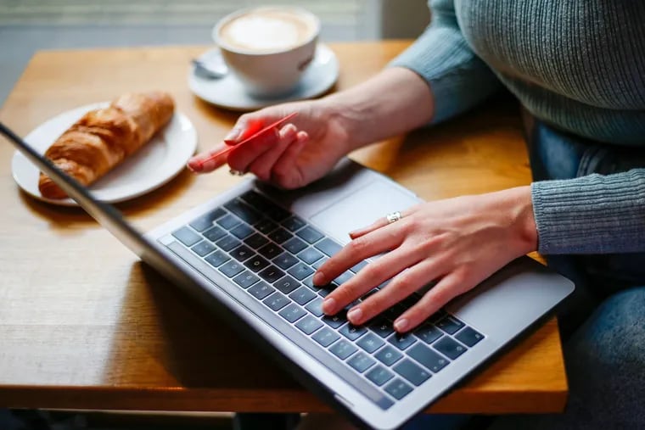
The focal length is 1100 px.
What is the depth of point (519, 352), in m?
0.832
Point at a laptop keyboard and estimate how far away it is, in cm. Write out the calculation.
Pixel: (294, 298)
Edges: (200, 216), (440, 371)
Size in pixels = sqrt((440 - 200)^2 + (371 - 216)^2) = 286 px
True size ≈ 22.6 cm
Distance = focal length * true size / size in pixels = 1100 * 22.6 / 286 = 86.9 cm
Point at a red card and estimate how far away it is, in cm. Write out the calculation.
Pixel: (249, 136)
Edges: (199, 163), (296, 112)
Size in pixels = sqrt((296 - 199)^2 + (163 - 112)^2) = 110 px
True size ≈ 9.6 cm
Distance = focal length * true size / size in pixels = 1100 * 9.6 / 110 = 96.0 cm
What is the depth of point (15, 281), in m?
0.931
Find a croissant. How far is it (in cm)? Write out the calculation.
Pixel: (106, 137)
Edges: (38, 185), (169, 95)
Size in pixels = sqrt((169 - 38)^2 + (185 - 95)^2) = 159 px
True size ≈ 14.8 cm
Distance = focal length * true size / size in pixels = 1100 * 14.8 / 159 = 102.4 cm
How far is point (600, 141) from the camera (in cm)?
99.7
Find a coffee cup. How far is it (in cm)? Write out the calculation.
Pixel: (268, 47)
Edges: (220, 49), (316, 44)
Size in pixels = sqrt((316 - 220)^2 + (49 - 44)^2) = 96 px
True size ≈ 9.8 cm
Distance = focal length * true size / size in pixels = 1100 * 9.8 / 96 = 112.3 cm
